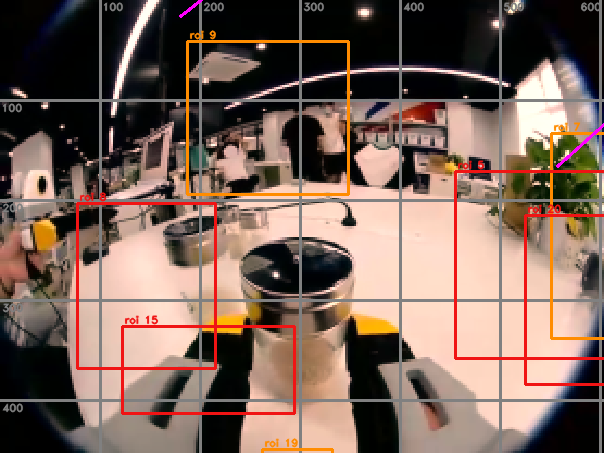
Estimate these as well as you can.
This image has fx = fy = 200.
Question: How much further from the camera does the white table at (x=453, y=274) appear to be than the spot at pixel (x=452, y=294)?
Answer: 4.1 cm

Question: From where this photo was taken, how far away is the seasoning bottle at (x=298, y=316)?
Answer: 7.2 cm

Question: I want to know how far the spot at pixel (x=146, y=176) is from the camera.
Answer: 68.9 cm

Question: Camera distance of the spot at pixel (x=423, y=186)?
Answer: 278.3 cm

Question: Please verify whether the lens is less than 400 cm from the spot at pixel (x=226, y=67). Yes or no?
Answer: Yes

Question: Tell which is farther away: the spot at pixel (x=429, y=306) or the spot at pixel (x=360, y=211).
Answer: The spot at pixel (x=360, y=211)

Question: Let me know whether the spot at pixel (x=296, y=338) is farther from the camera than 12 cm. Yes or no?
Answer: No

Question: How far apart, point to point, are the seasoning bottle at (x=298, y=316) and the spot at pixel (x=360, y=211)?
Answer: 52.7 cm

